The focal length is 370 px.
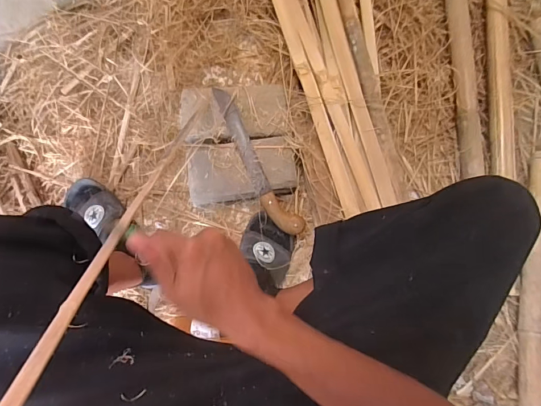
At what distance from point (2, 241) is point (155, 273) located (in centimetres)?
15.5

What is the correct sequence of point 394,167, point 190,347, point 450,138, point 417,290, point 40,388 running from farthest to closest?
point 450,138 → point 394,167 → point 417,290 → point 190,347 → point 40,388

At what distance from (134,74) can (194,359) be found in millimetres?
629

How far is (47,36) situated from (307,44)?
53.2 cm

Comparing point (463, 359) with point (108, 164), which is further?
point (108, 164)

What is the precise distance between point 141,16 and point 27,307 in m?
0.660

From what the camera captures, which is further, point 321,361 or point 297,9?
point 297,9

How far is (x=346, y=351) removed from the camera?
336 millimetres

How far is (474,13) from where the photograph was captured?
0.834 m

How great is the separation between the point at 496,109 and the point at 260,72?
0.492 meters

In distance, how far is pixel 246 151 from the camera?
2.362ft

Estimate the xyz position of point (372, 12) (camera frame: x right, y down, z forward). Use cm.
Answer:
(20.9, -39.3, 77.2)

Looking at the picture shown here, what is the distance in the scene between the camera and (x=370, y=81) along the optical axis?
74.1 centimetres

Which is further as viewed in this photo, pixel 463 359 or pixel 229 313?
pixel 463 359

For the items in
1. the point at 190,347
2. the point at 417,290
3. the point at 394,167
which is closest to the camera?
the point at 190,347

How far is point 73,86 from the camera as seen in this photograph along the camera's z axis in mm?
752

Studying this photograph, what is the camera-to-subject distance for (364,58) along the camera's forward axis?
74.9 cm

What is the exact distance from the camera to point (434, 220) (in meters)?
0.467

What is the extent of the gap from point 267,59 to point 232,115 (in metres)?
0.176

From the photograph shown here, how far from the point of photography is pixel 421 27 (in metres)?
0.799

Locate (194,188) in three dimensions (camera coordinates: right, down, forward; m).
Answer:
(-0.145, -0.027, 0.704)

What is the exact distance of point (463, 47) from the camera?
0.768 meters

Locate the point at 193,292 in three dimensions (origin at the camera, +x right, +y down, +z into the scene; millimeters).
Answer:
(-64, 75, 308)
